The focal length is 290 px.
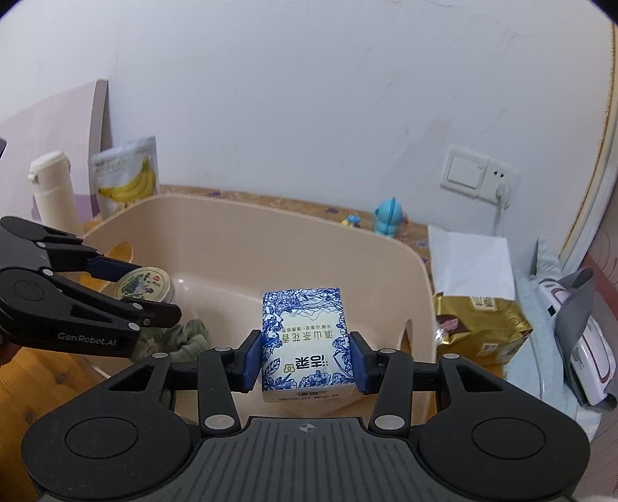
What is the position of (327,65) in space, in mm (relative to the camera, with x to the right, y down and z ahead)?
(37, -367, 417)

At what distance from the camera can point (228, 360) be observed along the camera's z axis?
0.096m

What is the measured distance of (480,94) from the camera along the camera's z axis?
385 mm

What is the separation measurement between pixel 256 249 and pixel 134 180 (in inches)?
11.04

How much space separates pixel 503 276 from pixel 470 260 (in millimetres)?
50

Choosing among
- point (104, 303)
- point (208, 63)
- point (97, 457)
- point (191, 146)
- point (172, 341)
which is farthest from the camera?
point (191, 146)

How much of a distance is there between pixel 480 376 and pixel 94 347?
6.59 inches

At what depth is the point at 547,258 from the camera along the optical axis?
0.500m

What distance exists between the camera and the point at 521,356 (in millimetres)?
286

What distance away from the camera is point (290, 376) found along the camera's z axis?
12.1 centimetres

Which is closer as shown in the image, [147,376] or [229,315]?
[147,376]

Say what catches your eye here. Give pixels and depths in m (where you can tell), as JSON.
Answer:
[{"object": "gold bag", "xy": [483, 328], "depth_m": 0.243}, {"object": "white light switch", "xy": [467, 170], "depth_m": 0.475}, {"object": "cream bottle", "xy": [52, 185]}, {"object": "green cloth", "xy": [189, 340], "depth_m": 0.247}, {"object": "tub", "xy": [247, 211], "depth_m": 0.276}]

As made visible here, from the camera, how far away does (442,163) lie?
0.485 meters

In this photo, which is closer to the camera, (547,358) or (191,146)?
(547,358)

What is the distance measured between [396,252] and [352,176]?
0.339 metres

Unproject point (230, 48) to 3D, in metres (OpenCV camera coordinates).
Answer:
(-0.147, -0.424, 0.413)

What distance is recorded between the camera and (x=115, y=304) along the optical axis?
0.142 meters

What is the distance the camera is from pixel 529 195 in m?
0.471
